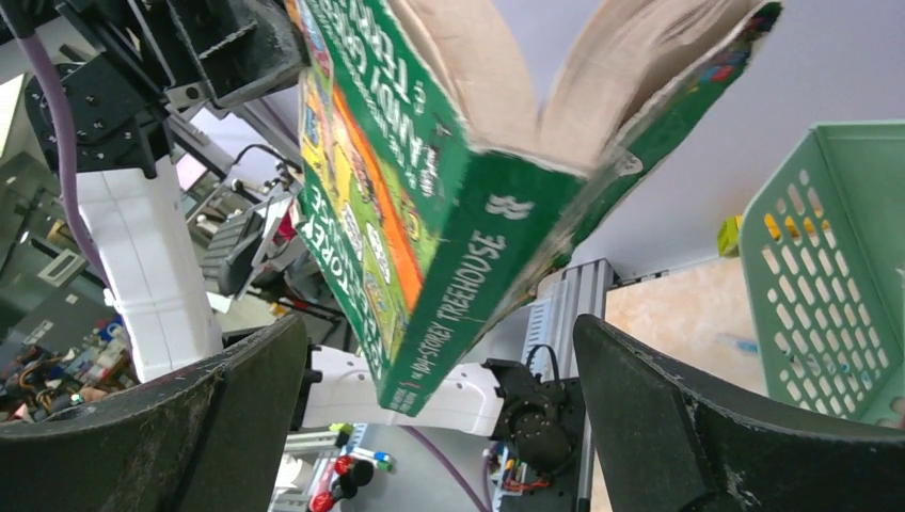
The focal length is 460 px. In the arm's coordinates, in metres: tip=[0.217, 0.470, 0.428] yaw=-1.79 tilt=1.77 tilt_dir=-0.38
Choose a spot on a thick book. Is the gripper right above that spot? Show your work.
Thick book: pixel (497, 109)
Where the gripper would land: (440, 322)
Gap right in the image ≈ 0.055 m
Gap up in the image ≈ -0.024 m (measured parallel to the ground, though from here the point appears above the landing spot)
Image right, in the arm's axes = (cos(yaw), sin(yaw)) = (cos(-1.79), sin(-1.79)) = (-0.217, -0.976)
Image up, in the arm's axes = (-sin(yaw), cos(yaw)) = (0.976, -0.217)
Move = gap right × image right + gap up × image up = 0.055 × (-0.217, -0.976) + (-0.024) × (0.976, -0.217) = (-0.035, -0.048) m
Target = tip + move = (0.217, 0.470) + (-0.035, -0.048) = (0.182, 0.422) m
Length of the move = √((-0.035)² + (-0.048)²) = 0.059 m
Lined up (within 0.02 m)? 0.059 ≥ 0.02, so no
